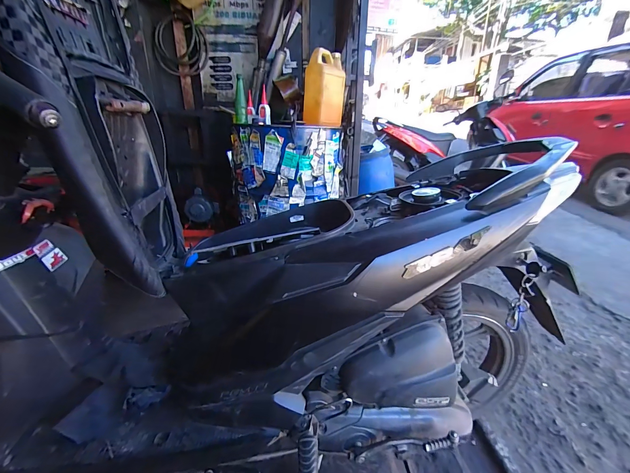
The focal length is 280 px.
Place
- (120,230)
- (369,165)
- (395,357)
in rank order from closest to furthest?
1. (120,230)
2. (395,357)
3. (369,165)

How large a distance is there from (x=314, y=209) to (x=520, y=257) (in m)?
0.448

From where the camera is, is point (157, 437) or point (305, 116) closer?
point (157, 437)

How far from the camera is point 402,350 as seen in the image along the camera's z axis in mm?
514

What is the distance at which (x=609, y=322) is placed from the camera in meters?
1.384

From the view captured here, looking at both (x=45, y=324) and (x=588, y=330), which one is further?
(x=588, y=330)

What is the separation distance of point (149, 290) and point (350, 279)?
35.5 cm

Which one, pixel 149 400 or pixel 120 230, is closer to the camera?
pixel 120 230

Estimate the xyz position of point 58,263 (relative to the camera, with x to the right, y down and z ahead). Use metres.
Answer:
(-0.593, 0.063, 0.640)

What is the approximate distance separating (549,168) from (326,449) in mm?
647

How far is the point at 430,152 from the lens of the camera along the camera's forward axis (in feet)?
7.787

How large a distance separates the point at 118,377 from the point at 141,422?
110 mm

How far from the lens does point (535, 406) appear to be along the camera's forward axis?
98.2cm

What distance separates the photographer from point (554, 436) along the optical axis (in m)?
0.895

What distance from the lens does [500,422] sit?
2.999 feet

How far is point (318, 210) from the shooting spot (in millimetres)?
672

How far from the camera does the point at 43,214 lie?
20.44 inches

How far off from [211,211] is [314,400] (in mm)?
1232

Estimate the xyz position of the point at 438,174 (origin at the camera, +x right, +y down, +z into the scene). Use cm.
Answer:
(29.4, -14.8, 66.0)

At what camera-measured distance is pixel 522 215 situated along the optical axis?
463 millimetres

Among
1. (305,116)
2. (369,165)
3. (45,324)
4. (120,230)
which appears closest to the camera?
(120,230)

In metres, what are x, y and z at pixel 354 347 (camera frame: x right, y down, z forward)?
(0.067, 0.190, 0.473)

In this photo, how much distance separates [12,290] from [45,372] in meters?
0.199
